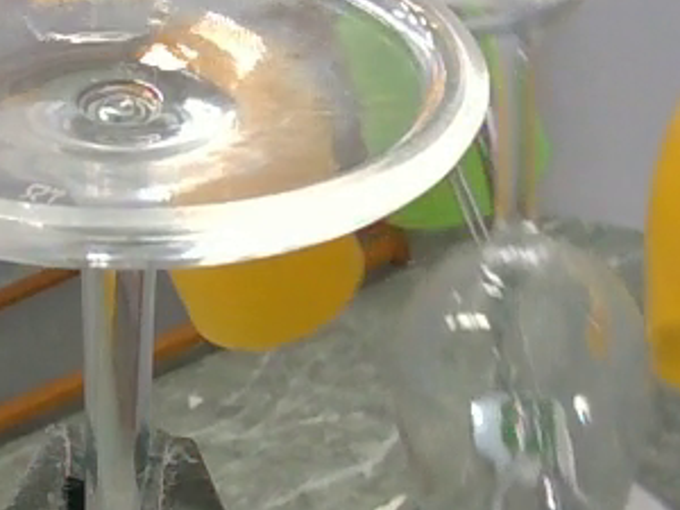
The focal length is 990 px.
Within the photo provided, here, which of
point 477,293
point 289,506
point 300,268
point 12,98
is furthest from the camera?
point 289,506

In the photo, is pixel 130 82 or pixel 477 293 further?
pixel 477 293

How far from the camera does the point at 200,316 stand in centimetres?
41.4

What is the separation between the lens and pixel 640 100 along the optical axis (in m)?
0.666

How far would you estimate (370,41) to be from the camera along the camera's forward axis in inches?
4.66

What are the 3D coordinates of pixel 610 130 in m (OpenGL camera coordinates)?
(0.172, 0.080, -0.688)

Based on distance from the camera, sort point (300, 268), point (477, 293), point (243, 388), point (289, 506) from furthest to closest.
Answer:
point (243, 388) > point (289, 506) > point (300, 268) > point (477, 293)

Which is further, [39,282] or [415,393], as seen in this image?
[39,282]

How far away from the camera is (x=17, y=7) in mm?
118

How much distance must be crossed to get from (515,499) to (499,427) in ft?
0.072

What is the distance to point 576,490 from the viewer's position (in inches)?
10.54

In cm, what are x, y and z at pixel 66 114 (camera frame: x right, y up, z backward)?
(-3.0, 1.5, -10.5)

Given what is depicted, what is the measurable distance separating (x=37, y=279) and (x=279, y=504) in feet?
1.188

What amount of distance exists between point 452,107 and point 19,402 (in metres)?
0.630

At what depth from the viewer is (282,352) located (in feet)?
2.253

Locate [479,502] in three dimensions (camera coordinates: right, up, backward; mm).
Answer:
(37, -67, -270)

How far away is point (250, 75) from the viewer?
11.3 cm

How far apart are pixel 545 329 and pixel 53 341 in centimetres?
56.6

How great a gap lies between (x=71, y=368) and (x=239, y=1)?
0.625 m

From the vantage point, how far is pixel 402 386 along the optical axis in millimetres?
275

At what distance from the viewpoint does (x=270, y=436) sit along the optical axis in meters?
0.620

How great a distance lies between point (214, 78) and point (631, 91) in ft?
1.942
